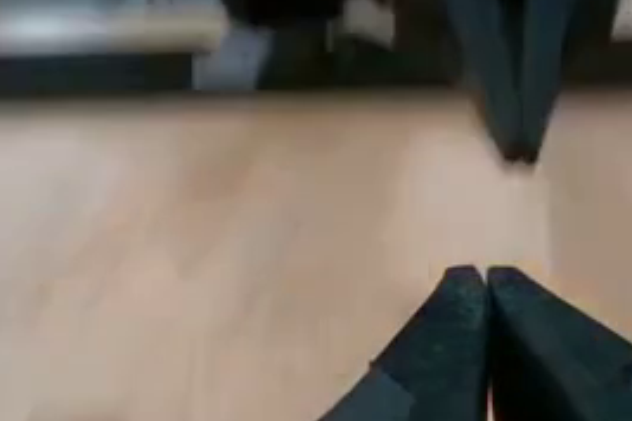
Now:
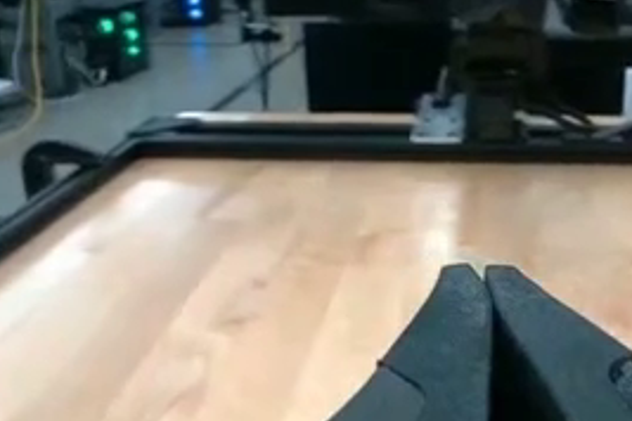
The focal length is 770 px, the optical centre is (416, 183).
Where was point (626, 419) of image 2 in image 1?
on the gripper
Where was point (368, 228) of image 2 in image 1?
[71, 241]
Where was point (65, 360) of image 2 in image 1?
out of view
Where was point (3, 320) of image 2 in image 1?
out of view
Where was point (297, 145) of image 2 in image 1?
[55, 82]
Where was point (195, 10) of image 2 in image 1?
out of view
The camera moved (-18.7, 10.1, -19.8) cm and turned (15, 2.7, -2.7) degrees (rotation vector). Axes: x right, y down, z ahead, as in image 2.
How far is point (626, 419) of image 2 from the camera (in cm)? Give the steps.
In image 1: it moves with the camera, so can't triangulate
Depth ≈ 6.4 cm
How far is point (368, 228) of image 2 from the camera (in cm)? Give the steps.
In image 1: (71, 241)
Lens distortion: small
Corrected for the turn = (71, 241) rotated by (-15, -2.7, 2.7) degrees = (-2, 438)
Disparity in x = -2 - 368 = -370 px
Pixels from centre = -2 - 416 = -418 px
Depth = (focal length × move right - pixels from centre × move ahead) / disparity = (770 × (-18.7) - (-418) × (-19.8)) / (-370) = (-14399 - 8276.4) / (-370) = -22675.4 / (-370) = 61.3 cm
